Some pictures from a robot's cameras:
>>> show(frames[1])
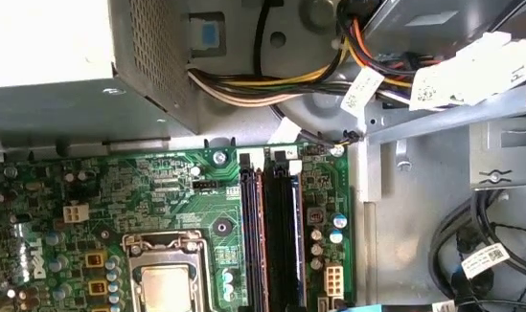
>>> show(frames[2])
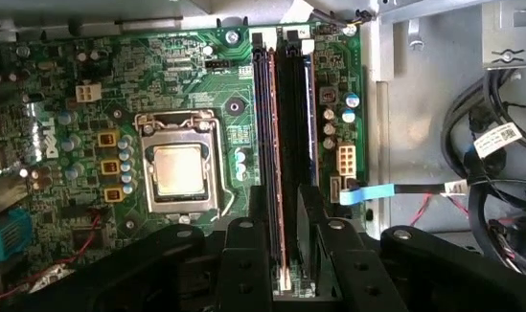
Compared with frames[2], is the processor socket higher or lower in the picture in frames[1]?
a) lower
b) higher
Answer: a
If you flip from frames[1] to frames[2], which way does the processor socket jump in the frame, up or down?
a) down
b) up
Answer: b
